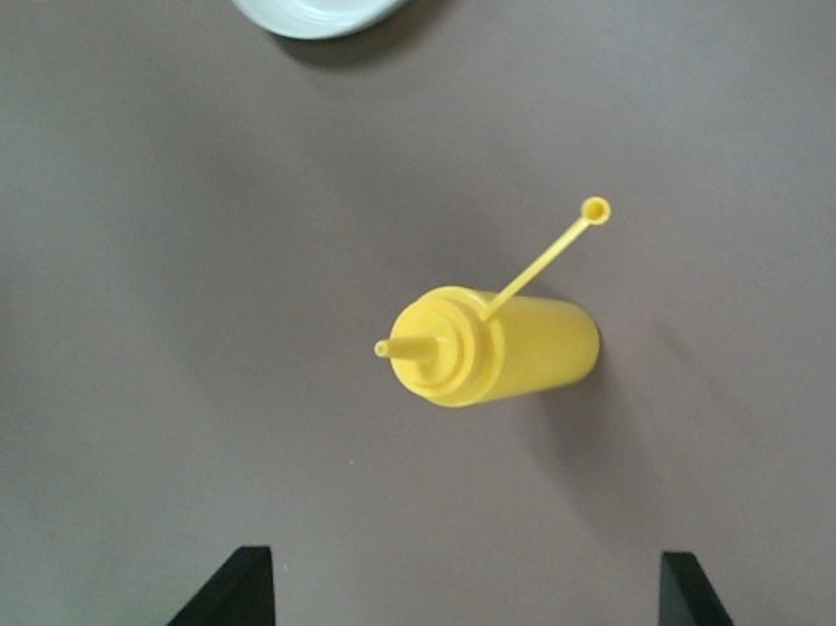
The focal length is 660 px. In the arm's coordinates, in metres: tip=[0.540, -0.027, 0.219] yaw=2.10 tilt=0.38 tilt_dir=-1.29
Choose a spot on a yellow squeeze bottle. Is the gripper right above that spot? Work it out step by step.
Yellow squeeze bottle: pixel (464, 347)
Going straight down, the gripper lands at: (636, 421)
Error right in the picture ≈ -0.036 m
Error up in the picture ≈ 0.049 m
Picture right, in the arm's axes = (cos(yaw), sin(yaw)) = (cos(2.10), sin(2.10)) = (-0.505, 0.863)
Picture up, in the arm's axes = (-sin(yaw), cos(yaw)) = (-0.863, -0.505)
Move = error right × picture right + error up × picture up = -0.036 × (-0.505, 0.863) + 0.049 × (-0.863, -0.505) = (-0.024, -0.056) m
Target = tip + move = (0.540, -0.027) + (-0.024, -0.056) = (0.516, -0.083) m
Length of the move = √((-0.024)² + (-0.056)²) = 0.061 m
Lined up (within 0.02 m)? 0.061 ≥ 0.02, so no
